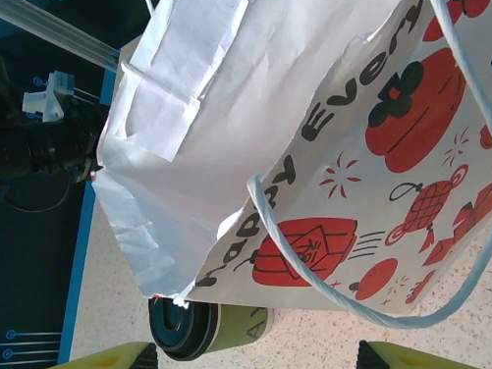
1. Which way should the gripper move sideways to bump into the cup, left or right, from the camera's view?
left
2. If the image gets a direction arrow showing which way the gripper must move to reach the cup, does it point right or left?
left
